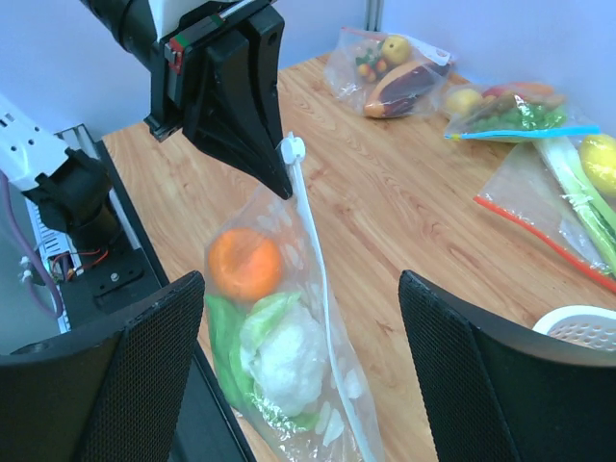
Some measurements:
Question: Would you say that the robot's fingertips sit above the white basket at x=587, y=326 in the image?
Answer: Yes.

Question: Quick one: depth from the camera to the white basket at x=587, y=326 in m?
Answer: Roughly 0.384 metres.

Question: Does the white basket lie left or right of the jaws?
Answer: Confirmed: right.

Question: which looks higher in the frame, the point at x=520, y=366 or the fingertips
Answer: In the frame, the fingertips appear higher than the point at x=520, y=366.

